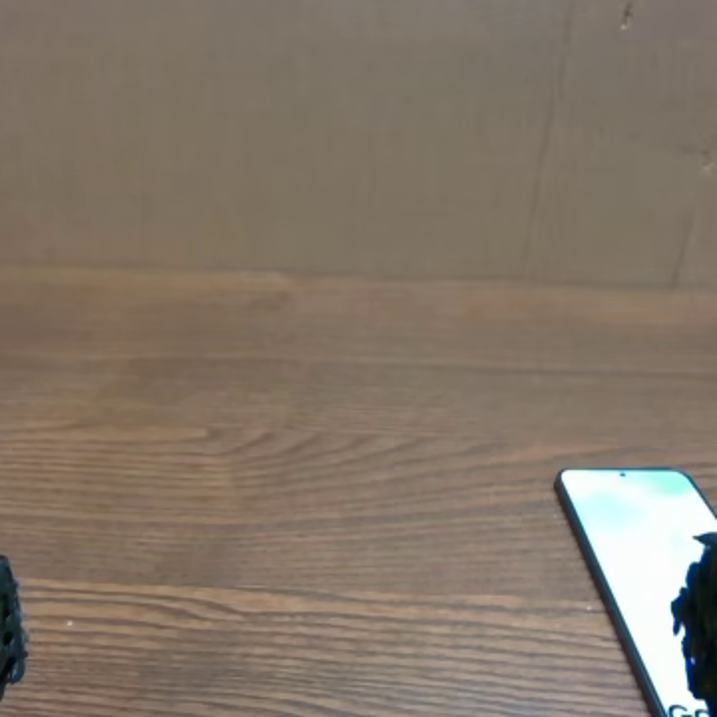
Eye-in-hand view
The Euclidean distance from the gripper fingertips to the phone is 297 mm.
